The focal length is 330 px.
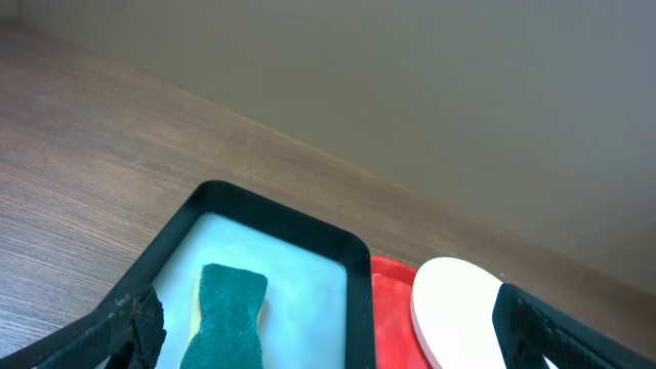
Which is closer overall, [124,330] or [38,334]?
[124,330]

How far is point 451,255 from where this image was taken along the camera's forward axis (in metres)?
0.505

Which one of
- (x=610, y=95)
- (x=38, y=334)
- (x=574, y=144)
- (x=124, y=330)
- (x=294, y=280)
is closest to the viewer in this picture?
(x=124, y=330)

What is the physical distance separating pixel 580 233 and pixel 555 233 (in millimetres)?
49

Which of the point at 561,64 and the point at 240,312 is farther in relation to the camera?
the point at 561,64

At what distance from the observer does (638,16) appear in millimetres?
479

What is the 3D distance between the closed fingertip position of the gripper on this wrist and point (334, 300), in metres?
0.250

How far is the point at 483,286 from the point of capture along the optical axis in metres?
0.407

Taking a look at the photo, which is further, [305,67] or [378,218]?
[305,67]

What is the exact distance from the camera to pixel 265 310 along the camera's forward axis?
0.290 metres

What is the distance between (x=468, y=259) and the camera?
1.703 ft

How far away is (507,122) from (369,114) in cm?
23.8

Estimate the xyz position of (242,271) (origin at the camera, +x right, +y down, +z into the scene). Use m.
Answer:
(-0.071, 0.071, 0.275)

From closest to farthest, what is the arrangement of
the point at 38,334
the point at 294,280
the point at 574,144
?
1. the point at 38,334
2. the point at 294,280
3. the point at 574,144

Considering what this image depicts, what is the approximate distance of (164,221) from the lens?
0.329 m

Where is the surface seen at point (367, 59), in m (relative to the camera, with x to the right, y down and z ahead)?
(0.063, -0.203, 0.539)

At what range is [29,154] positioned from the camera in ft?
1.069

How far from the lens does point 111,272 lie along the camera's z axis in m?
0.263

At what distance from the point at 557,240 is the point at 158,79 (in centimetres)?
83.1

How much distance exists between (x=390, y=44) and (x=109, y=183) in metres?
0.432

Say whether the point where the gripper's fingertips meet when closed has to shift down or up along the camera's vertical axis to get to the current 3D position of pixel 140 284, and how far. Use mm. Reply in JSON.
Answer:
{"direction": "down", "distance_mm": 39}

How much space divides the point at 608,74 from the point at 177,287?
66.8cm

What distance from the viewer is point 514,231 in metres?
0.678

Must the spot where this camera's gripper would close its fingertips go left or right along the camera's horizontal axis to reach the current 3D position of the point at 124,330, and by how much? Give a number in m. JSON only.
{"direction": "left", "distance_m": 0.048}

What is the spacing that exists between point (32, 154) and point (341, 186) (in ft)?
1.261

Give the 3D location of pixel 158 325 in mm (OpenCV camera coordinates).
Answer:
(-49, 40, 95)

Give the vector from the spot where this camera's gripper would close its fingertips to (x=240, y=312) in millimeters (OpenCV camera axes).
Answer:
(-65, 61, 152)
